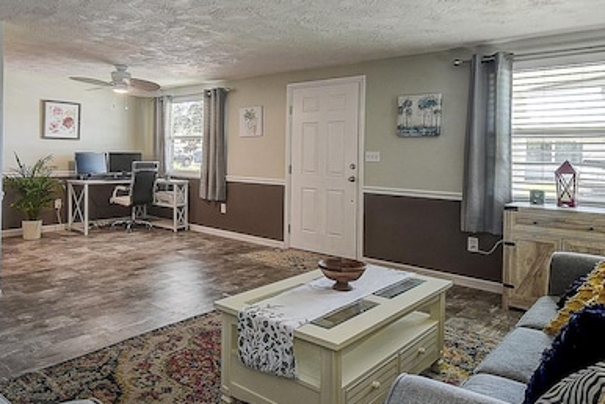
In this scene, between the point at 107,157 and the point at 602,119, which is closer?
the point at 602,119

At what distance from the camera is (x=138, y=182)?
248 inches

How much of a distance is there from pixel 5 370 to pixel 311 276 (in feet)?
5.69

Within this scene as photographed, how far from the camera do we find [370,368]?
206 cm

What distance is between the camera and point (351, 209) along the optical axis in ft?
17.0

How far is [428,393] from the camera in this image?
45.9 inches

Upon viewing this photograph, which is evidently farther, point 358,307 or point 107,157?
point 107,157

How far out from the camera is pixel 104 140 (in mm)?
6957

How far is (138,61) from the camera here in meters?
4.74

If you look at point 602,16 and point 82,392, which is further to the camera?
point 602,16

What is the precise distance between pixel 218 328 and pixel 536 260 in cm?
244

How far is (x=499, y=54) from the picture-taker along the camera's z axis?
13.4 feet

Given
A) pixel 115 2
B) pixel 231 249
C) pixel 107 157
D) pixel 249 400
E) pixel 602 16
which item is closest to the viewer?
pixel 249 400

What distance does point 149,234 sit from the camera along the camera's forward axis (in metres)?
6.28

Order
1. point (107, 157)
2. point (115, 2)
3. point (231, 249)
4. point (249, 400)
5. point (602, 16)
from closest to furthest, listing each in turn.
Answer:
point (249, 400), point (115, 2), point (602, 16), point (231, 249), point (107, 157)

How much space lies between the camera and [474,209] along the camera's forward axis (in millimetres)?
4292

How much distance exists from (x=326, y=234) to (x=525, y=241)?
2.14m

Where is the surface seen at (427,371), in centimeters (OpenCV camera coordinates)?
(63, 88, 264)

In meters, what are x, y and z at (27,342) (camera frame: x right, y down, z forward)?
(-1.70, 0.86, 2.68)

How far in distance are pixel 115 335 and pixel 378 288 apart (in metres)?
1.67

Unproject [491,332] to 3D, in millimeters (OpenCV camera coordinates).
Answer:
(1220, 849, 3355)

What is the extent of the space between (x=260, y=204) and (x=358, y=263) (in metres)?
3.53

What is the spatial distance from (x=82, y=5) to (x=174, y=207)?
3940 millimetres
